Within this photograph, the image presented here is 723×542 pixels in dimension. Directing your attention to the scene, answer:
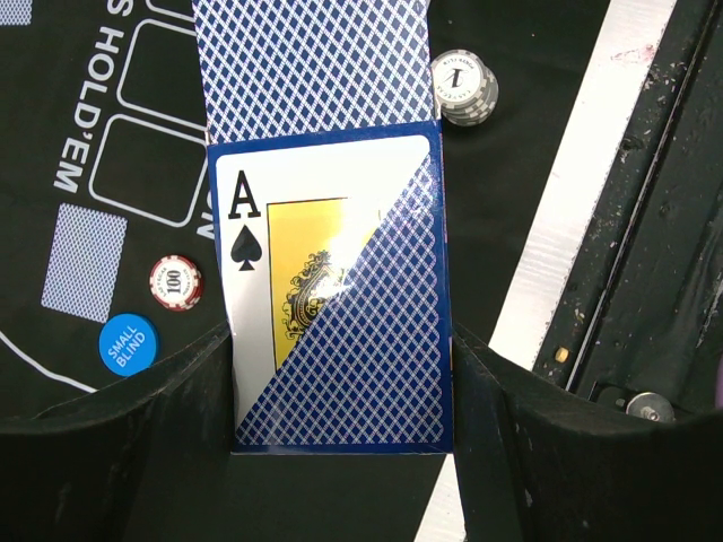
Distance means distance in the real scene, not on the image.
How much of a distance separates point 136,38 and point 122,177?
0.369 feet

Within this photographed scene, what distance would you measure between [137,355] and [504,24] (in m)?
0.37

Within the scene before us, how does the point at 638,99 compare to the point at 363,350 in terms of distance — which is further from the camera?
the point at 638,99

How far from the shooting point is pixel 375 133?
0.12m

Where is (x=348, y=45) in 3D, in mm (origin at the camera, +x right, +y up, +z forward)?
(-4, 62, 118)

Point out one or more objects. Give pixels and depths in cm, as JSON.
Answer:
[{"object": "blue-backed card", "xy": [311, 68], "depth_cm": 11.9}, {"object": "blue small-blind disc", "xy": [128, 342], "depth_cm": 35.2}, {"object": "deck box", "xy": [339, 305], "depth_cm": 12.0}]

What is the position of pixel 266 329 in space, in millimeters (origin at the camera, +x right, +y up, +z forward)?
(-27, -15, 123)

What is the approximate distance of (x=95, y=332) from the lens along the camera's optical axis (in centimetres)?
36.1

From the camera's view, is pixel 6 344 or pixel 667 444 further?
pixel 6 344

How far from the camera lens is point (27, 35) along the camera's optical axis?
1.202 ft

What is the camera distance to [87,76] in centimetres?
35.9

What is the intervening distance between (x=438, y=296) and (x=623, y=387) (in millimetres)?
258

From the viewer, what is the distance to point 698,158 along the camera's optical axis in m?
0.30

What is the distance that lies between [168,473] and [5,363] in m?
0.40

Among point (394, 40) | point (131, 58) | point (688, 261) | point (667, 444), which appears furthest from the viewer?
point (131, 58)

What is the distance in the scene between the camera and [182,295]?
0.34 m

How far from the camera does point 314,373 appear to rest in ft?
0.40

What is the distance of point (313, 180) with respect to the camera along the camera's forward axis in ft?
0.39
